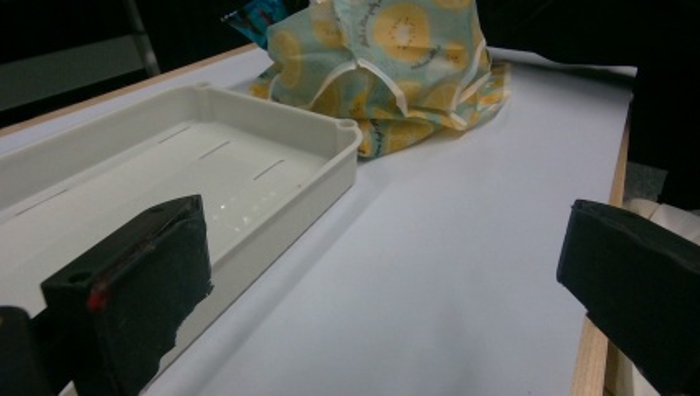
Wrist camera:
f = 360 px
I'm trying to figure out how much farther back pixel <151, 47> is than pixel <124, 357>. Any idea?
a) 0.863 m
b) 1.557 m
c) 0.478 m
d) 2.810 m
b
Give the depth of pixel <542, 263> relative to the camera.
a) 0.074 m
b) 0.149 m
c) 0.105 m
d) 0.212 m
d
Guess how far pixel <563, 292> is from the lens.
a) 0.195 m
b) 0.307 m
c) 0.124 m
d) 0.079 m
a
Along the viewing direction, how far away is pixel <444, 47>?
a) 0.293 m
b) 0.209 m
a
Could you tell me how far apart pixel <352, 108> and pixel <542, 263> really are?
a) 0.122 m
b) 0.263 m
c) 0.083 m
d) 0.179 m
d
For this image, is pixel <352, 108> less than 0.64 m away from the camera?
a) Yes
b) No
a
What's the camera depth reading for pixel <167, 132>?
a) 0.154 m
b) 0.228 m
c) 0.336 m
c
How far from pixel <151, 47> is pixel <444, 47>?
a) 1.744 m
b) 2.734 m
a
